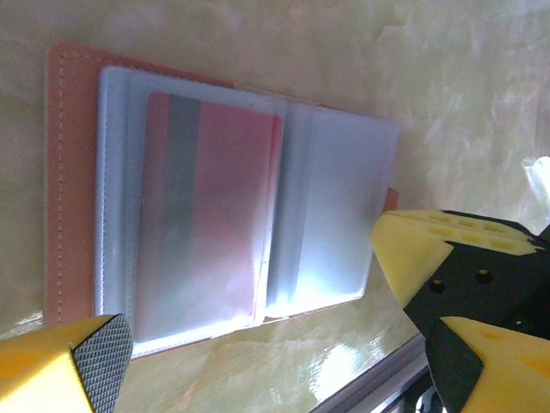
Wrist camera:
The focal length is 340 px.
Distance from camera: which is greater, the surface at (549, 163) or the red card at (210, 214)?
The surface at (549, 163) is further.
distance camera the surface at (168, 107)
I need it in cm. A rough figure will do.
The surface at (168, 107) sits about 11 cm away.
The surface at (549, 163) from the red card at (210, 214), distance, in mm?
roughly 394 mm
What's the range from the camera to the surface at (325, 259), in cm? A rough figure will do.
Estimated at 16 cm.
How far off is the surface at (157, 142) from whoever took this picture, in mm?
The depth is 108 mm.
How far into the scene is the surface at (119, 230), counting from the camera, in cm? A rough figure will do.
The camera is 11 cm from the surface at (119, 230).
